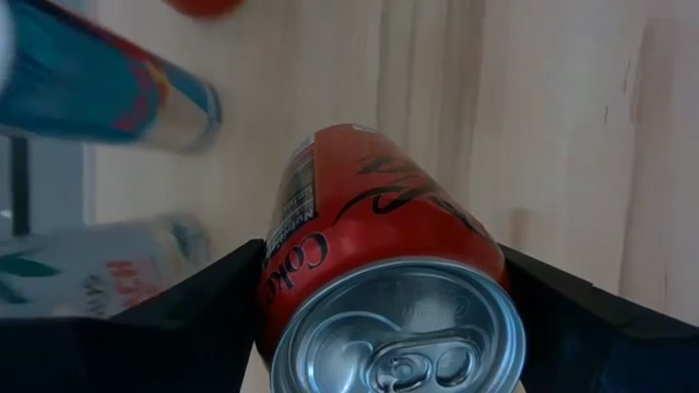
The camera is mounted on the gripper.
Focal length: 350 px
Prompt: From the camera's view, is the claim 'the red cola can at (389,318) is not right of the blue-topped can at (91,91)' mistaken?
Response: yes

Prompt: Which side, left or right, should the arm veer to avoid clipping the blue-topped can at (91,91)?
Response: right

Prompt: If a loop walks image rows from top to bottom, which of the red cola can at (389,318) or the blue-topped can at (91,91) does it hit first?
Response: the blue-topped can

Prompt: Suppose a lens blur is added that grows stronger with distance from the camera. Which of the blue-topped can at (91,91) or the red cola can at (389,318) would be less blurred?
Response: the red cola can

